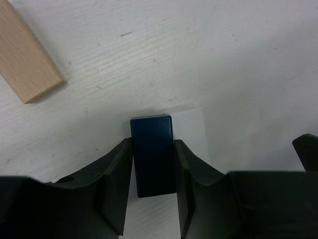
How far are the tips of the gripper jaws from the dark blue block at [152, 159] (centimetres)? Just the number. 0.7
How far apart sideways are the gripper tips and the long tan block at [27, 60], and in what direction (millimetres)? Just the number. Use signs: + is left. +78
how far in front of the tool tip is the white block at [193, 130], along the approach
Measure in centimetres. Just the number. 3.0
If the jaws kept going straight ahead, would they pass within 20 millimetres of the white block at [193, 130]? No.
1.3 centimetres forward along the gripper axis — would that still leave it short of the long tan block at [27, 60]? Yes.
